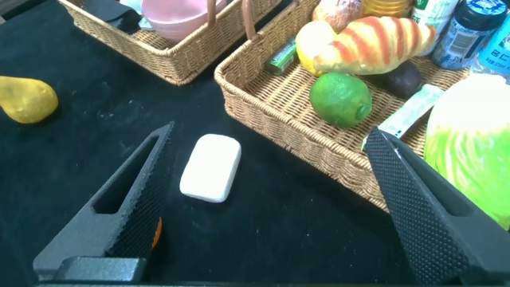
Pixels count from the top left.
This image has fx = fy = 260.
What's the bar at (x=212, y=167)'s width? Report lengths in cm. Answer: 6
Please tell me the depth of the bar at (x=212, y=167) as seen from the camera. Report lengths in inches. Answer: 13
